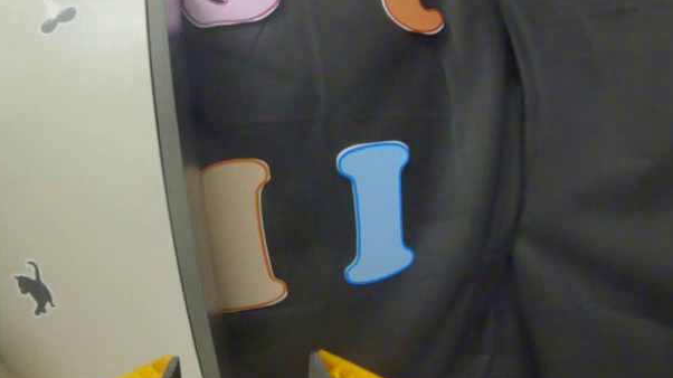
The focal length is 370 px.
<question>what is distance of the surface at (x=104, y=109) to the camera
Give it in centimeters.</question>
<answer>23.6 centimeters</answer>
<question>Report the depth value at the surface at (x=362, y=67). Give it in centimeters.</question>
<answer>62.9 centimeters</answer>
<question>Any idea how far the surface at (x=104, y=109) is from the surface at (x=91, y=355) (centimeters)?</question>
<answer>24.8 centimeters</answer>
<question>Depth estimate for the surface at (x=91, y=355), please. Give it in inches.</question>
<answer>9.1 inches</answer>
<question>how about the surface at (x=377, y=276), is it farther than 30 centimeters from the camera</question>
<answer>yes</answer>
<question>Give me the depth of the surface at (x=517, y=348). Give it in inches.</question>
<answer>32.3 inches</answer>
